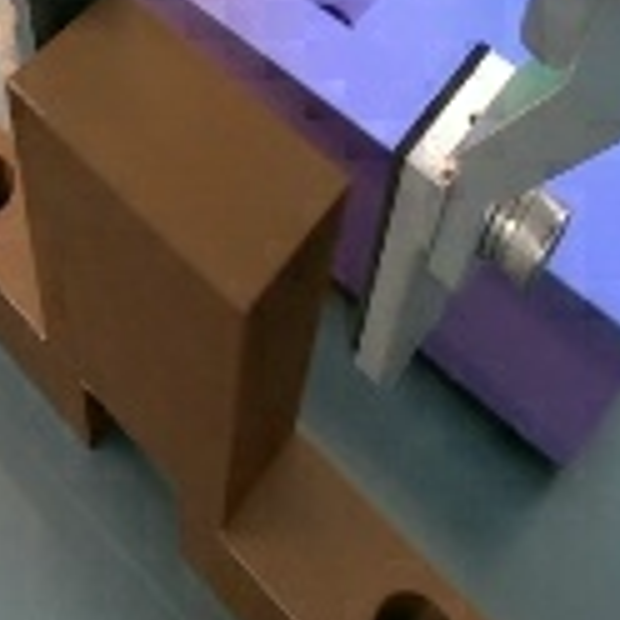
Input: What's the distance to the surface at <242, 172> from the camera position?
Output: 0.139 meters.
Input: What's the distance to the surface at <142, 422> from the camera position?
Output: 0.180 meters.
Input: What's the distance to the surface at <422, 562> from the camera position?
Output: 0.190 meters.
